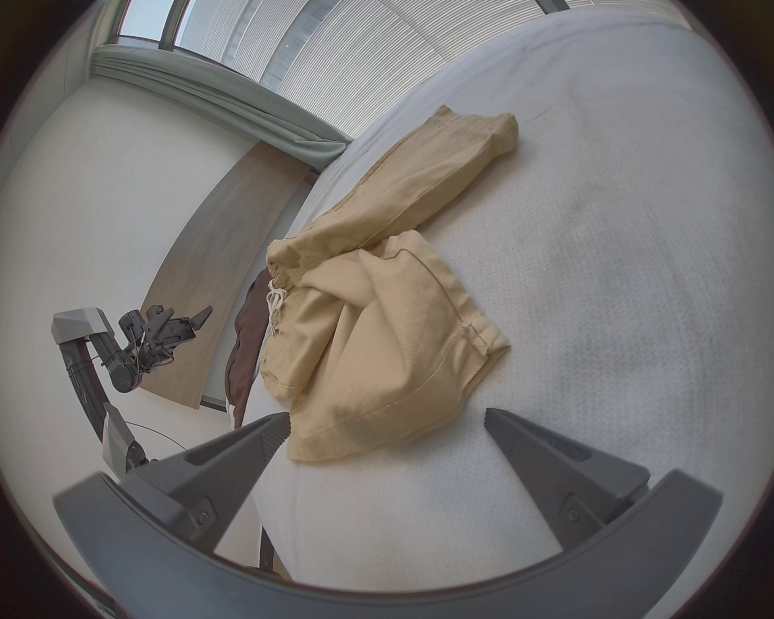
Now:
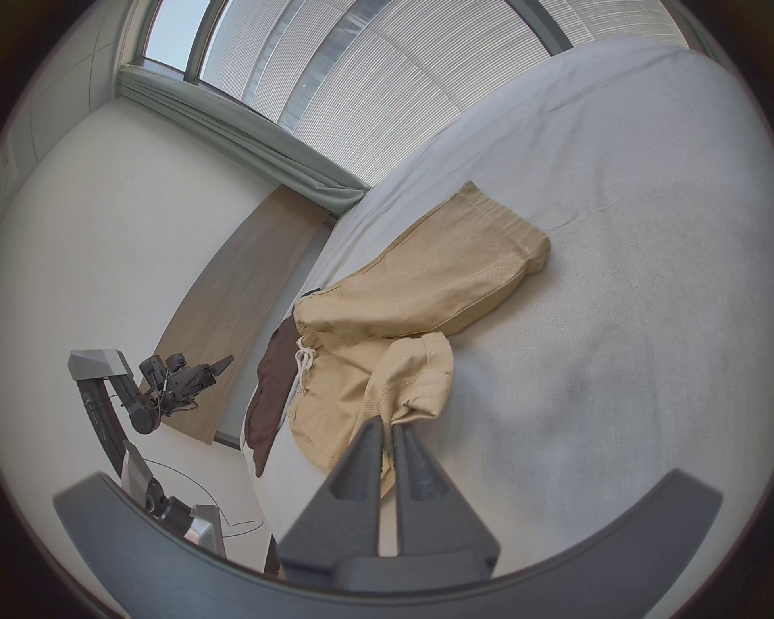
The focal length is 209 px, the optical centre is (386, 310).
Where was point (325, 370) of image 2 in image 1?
[294, 307]
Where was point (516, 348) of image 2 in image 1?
[483, 226]
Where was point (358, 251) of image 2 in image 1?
[334, 194]
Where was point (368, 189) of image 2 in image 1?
[350, 141]
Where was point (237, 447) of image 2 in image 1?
[223, 410]
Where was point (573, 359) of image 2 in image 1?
[553, 223]
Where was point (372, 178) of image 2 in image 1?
[356, 131]
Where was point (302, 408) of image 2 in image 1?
[272, 349]
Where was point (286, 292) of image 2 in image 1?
[266, 249]
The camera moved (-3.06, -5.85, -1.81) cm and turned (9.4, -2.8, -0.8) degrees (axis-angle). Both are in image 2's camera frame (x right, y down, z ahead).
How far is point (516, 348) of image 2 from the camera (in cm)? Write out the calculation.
Same point in image 1: (483, 226)
Lens distortion: too large to triangulate
Estimated depth ≈ 13.6 cm
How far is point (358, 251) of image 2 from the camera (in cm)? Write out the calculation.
Same point in image 1: (334, 194)
Lens distortion: too large to triangulate
Estimated depth ≈ 57.5 cm
